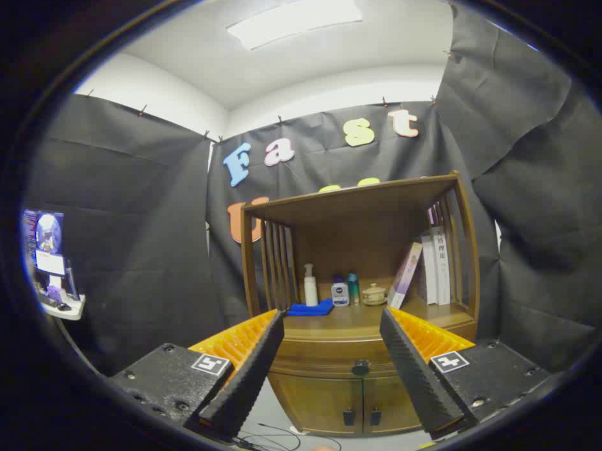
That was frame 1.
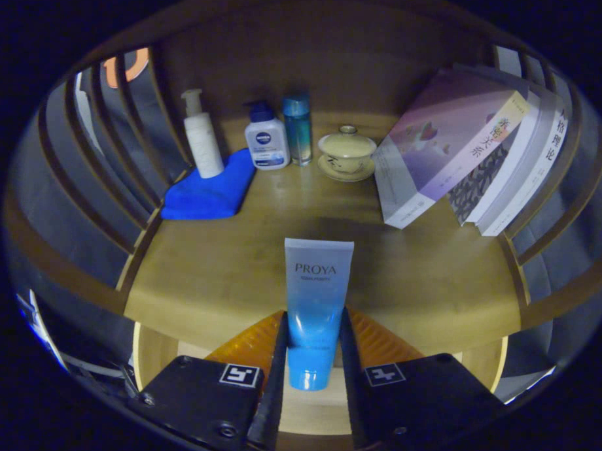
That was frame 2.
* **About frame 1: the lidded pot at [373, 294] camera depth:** 62.5 centimeters
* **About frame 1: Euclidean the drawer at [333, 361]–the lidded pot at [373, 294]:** 32.5 centimeters
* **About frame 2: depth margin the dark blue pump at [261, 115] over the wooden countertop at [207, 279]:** 3.3 centimeters
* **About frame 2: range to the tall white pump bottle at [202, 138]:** 27.8 centimeters
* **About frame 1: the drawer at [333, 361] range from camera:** 36.9 centimeters
